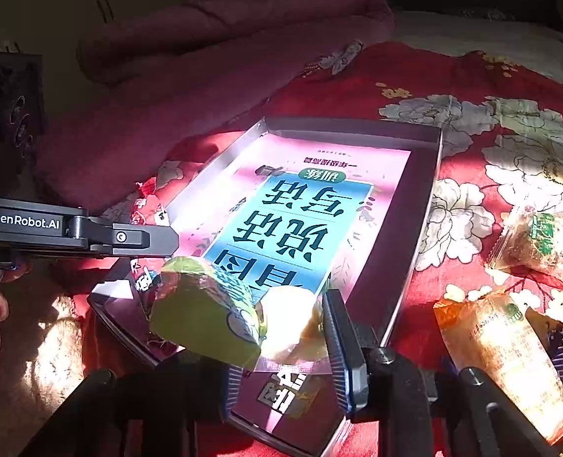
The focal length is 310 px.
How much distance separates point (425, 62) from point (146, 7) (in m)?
2.389

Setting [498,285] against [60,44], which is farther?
[60,44]

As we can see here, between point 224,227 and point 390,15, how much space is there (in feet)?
3.011

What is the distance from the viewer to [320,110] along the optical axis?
0.405m

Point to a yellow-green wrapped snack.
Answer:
(207, 318)

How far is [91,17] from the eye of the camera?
150.9 cm

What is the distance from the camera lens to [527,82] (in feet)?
1.151

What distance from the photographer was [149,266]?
0.186 m

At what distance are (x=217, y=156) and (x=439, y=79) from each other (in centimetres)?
39.7

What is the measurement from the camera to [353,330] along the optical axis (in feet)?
0.302

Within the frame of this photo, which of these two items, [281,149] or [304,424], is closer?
[304,424]

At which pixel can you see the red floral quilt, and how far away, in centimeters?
[513,111], 30.4 centimeters

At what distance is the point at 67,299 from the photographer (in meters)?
0.275

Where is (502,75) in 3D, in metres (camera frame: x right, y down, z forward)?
(0.393, -0.270, 0.380)

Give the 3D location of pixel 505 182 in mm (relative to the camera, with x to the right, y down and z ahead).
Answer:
(207, -42, 223)

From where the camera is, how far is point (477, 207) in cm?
21.5

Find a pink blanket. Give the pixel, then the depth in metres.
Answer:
(212,38), 0.656 metres

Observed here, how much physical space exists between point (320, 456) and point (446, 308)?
0.095 meters

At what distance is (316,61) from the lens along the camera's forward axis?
55.3 cm

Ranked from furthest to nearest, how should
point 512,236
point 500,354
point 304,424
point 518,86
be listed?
point 518,86 > point 512,236 > point 304,424 > point 500,354
